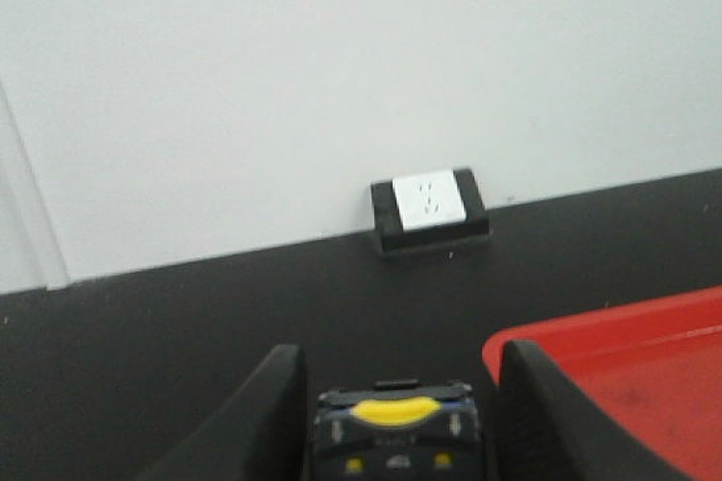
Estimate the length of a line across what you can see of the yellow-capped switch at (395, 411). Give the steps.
True size ~ 1.4 cm
Endpoints: (352, 414), (436, 410)
Apparent size = sqrt((436 - 352)**2 + (414 - 410)**2) = 84 px
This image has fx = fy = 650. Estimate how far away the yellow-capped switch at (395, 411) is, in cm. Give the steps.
Distance = focal length * true size / apparent size = 650 * 1.4 / 84 = 10.8 cm
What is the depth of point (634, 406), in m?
0.534
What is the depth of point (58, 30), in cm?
78.5
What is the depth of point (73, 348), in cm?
72.9
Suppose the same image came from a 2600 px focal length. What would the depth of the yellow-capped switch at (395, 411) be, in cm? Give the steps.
Distance = focal length * true size / apparent size = 2600 * 1.4 / 84 = 43.3 cm
